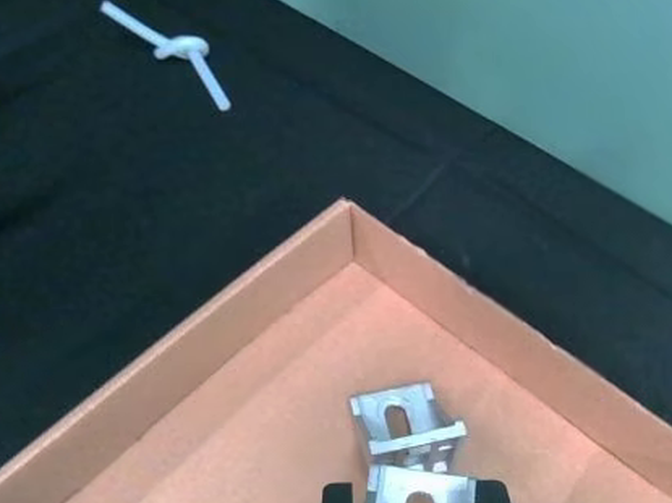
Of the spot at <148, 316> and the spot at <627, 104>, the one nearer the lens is the spot at <148, 316>.
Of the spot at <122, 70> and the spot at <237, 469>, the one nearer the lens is the spot at <237, 469>.
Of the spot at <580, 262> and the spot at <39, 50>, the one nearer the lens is the spot at <580, 262>.
